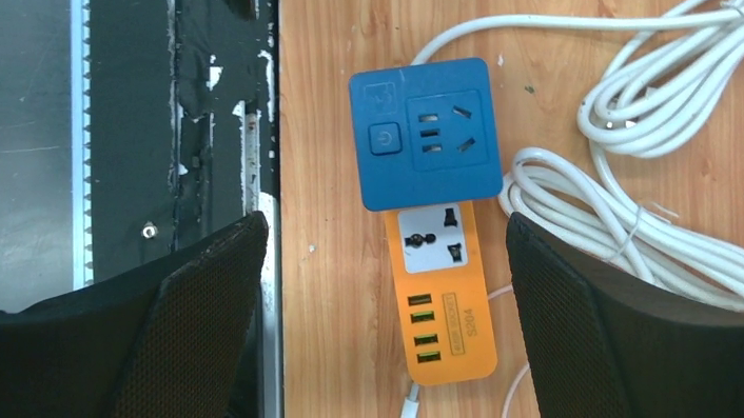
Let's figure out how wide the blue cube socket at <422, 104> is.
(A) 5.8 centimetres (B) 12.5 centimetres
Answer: A
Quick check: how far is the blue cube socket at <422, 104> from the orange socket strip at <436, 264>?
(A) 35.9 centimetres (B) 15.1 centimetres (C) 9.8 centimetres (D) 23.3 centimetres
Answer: C
